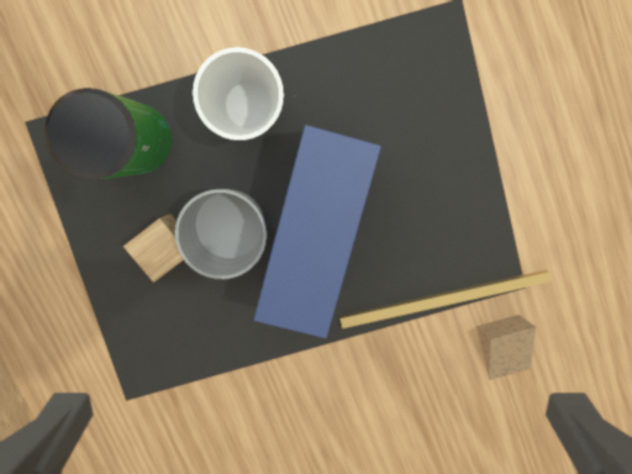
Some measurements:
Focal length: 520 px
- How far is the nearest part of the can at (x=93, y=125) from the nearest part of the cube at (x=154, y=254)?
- About 4.4 centimeters
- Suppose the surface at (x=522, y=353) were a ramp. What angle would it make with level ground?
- About 33°
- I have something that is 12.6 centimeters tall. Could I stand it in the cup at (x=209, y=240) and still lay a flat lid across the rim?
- No
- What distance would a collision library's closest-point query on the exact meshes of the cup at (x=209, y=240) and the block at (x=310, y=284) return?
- About 0.7 centimeters
